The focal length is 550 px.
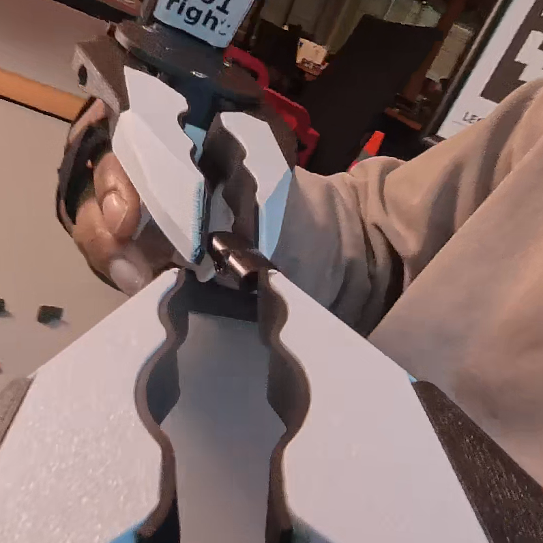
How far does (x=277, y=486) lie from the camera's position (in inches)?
2.93

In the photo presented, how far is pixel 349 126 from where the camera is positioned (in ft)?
4.31

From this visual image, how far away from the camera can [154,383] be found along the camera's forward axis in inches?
3.76

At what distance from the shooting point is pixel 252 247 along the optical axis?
167 millimetres

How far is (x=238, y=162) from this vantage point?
21.7 cm

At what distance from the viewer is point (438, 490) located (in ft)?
0.25
